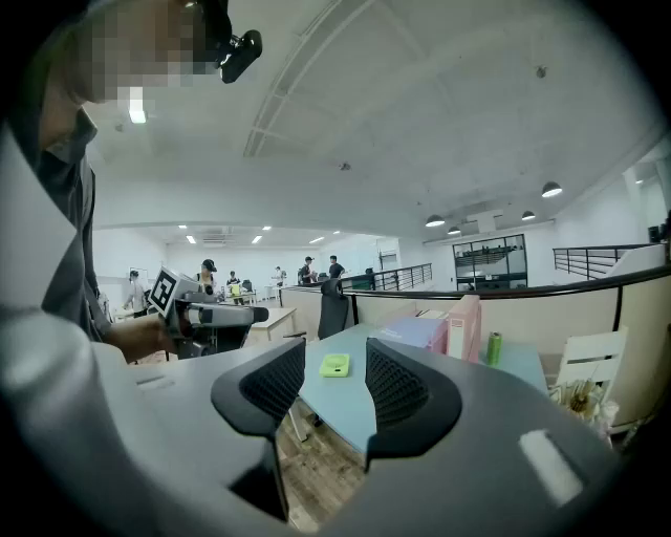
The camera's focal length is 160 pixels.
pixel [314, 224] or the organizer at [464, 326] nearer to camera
The organizer at [464, 326]
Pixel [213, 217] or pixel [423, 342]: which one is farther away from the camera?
Pixel [213, 217]
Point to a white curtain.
Can't see any white curtain
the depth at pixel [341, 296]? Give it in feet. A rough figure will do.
4 feet
